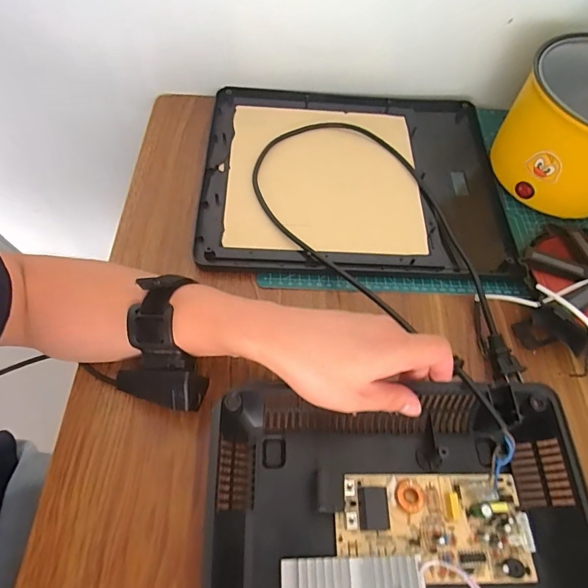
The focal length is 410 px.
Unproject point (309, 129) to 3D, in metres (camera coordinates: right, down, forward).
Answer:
(0.020, -0.209, 0.521)

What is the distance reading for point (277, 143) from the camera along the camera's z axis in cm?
50.6

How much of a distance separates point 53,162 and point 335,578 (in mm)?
777

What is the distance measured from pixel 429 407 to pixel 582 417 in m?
0.165

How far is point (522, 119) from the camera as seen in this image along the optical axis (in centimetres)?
44.6

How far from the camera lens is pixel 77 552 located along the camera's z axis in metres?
0.302

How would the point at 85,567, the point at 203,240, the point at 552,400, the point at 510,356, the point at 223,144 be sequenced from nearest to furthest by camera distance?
1. the point at 85,567
2. the point at 552,400
3. the point at 510,356
4. the point at 203,240
5. the point at 223,144

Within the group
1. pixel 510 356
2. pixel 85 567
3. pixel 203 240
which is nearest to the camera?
pixel 85 567

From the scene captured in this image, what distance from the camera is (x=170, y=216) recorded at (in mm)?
454

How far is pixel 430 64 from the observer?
3.495 feet

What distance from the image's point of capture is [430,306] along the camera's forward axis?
0.426 metres

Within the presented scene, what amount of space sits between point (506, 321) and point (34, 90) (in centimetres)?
73.7

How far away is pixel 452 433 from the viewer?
349 mm

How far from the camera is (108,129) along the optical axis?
70.9 cm

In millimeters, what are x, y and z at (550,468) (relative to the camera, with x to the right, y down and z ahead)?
(202, 137, 323)

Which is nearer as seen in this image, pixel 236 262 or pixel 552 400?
pixel 552 400

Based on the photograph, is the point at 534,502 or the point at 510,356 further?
the point at 510,356

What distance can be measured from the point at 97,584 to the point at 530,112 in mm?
582

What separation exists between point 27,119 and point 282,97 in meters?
0.434

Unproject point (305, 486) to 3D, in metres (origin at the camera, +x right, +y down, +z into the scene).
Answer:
(0.010, 0.157, 0.334)

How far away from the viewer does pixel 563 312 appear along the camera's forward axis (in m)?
0.389

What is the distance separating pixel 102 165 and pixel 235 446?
642 millimetres
